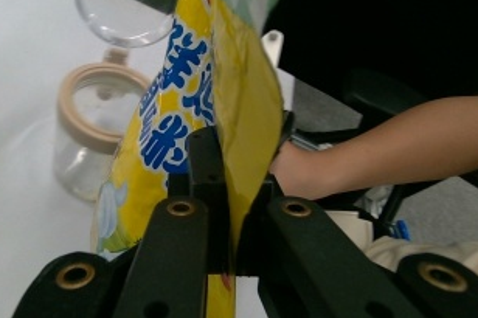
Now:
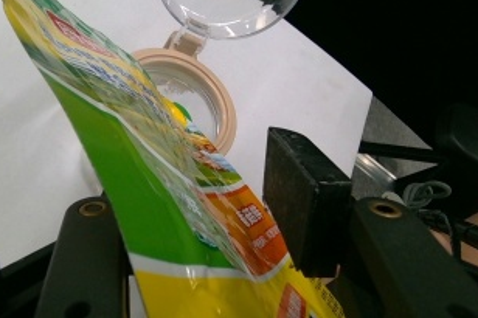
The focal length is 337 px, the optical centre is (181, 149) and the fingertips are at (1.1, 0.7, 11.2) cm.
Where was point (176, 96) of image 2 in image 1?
[119, 100]
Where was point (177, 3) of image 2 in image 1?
[99, 25]
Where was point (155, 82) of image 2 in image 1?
[102, 92]
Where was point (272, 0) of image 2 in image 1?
[171, 11]
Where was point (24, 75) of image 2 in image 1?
out of view
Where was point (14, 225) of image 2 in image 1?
[7, 228]
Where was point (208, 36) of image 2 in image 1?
[129, 46]
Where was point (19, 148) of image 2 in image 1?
[1, 166]
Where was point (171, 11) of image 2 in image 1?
[97, 33]
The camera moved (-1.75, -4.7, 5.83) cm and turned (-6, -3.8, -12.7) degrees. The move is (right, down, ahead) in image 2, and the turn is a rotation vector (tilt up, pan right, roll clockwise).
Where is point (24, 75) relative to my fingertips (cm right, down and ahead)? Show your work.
Same point in image 1: out of view, so can't triangulate
Estimated depth ≈ 26.3 cm
Right of the camera ≈ -12.4 cm
Down from the camera ≈ -5.9 cm
From the fingertips = (right, down, depth) - fingertips = (-12.4, -5.9, 26.3) - (1.1, 0.7, 11.2) = (-13.5, -6.6, 15.1) cm
Between the fingers? no
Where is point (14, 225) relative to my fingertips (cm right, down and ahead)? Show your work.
Same point in image 1: (7, 228)
Lens distortion: small
Corrected for the turn = (7, 228) rotated by (6, 3.8, 12.7) degrees = (28, 154)
Disparity in y = 154 - 225 = -71 px
Pixels from centre = 154 - 149 = 5 px
Depth = (focal length · move down - pixels from centre · move ahead) / disparity = (337 · (-4.7) - 5 · 5.83) / (-71) = (-1583.9 - 29.15) / (-71) = -1613.05 / (-71) = 22.7 cm
Right of the camera = (x - centre x) · depth / focal length = (14 - 181) · 22.7 / 337 = -11.2 cm
Down from the camera = (y - centre y) · depth / focal length = (225 - 149) · 22.7 / 337 = 5.1 cm
From the fingertips = (right, down, depth) - fingertips = (-11.2, 5.1, 22.7) - (1.1, 0.7, 11.2) = (-12.3, 4.4, 11.5) cm
Between the fingers? no
